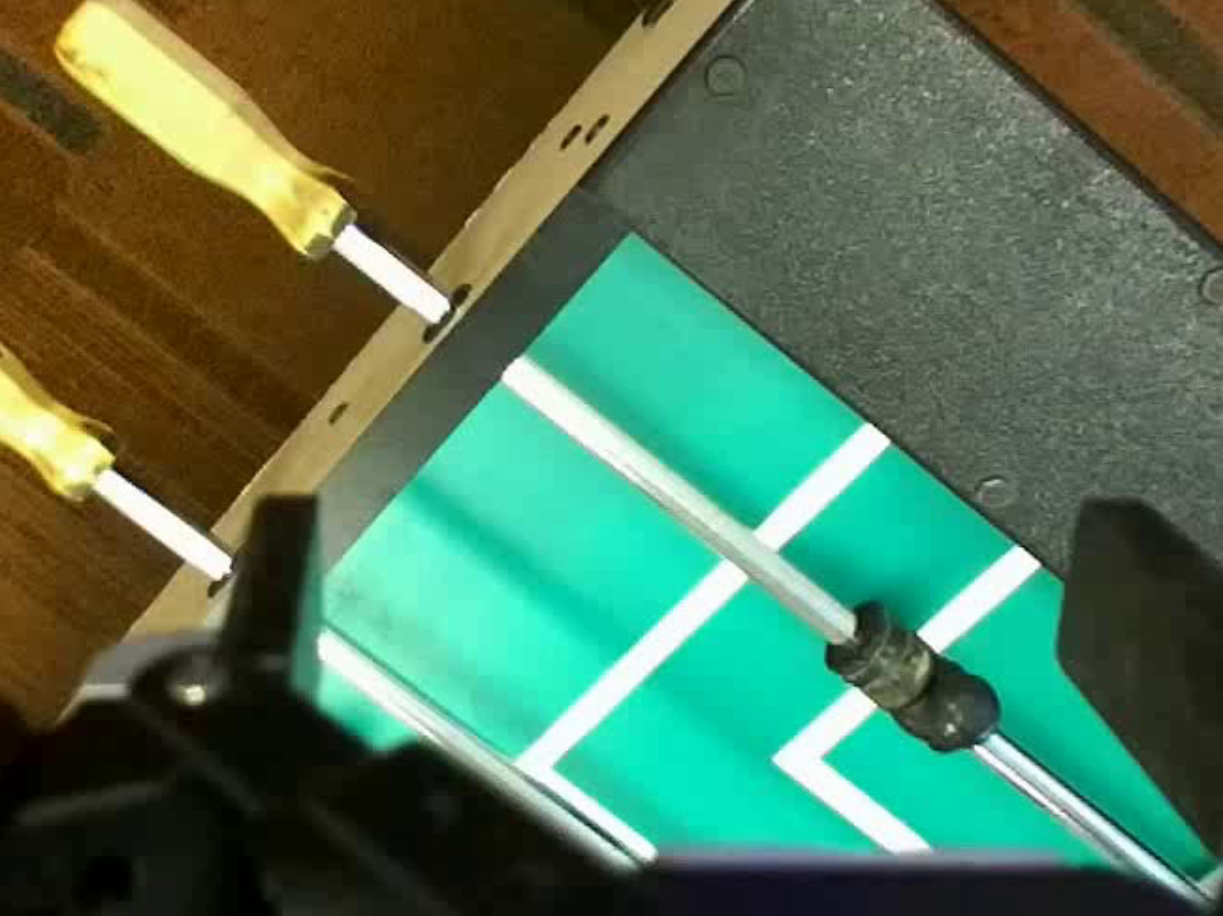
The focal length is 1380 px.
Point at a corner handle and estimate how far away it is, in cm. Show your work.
Position in the image: (190, 119)
Edge pixels: (72, 12), (338, 237)
Size in pixels = √((338 - 72)² + (237 - 12)²) = 348 px
Physical size ≈ 12.3 cm
Depth = focal length × physical size / size in pixels = 1380 × 12.3 / 348 = 48.8 cm
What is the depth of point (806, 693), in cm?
65.9
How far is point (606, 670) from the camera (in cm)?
67.0
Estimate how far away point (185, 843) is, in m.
0.113
